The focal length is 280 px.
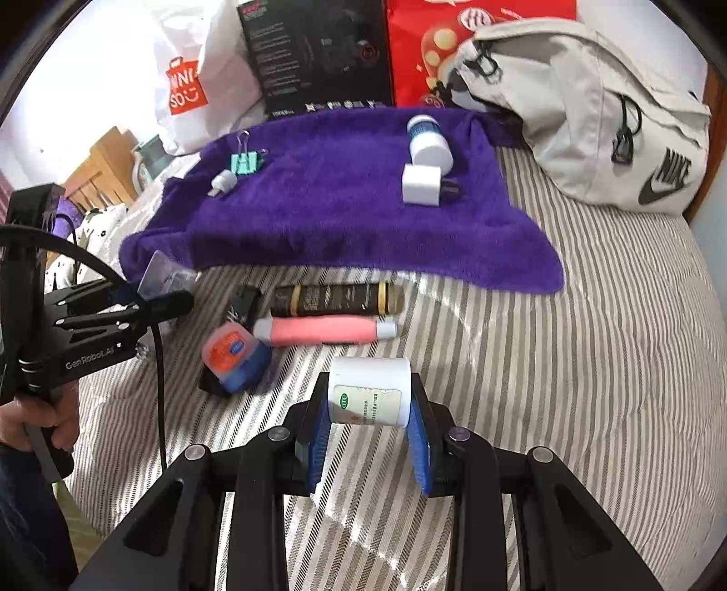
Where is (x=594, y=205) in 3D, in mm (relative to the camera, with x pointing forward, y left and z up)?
(200, -229, 106)

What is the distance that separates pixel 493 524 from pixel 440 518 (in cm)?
9.0

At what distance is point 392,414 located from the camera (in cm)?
9.5

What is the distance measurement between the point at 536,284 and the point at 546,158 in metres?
0.153

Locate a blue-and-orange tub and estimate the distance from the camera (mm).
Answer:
[236,355], 142 mm

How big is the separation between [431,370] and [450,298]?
0.049m

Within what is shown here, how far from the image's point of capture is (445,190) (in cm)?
19.6

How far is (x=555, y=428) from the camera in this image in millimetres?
120

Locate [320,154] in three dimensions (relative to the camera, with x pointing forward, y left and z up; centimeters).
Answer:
(27.3, 5.5, 17.2)

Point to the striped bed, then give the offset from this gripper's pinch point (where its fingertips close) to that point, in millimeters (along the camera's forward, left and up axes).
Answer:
(591, 346), offset (10, -144, 13)

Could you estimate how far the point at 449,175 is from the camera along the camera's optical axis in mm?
227

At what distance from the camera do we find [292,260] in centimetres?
19.1

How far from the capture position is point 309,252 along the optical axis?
0.599ft

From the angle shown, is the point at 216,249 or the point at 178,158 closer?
the point at 216,249

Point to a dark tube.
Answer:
(336, 297)

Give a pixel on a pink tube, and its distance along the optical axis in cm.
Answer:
[325, 331], 15.8 cm

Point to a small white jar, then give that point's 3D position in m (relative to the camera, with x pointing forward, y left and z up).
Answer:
(370, 391), at (0.096, -0.001, -0.029)

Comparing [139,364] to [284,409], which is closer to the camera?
[284,409]

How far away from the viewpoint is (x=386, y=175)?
0.236 meters

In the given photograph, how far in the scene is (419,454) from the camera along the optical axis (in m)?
0.075

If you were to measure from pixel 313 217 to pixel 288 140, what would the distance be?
0.163 m

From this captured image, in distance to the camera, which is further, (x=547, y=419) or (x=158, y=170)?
(x=158, y=170)
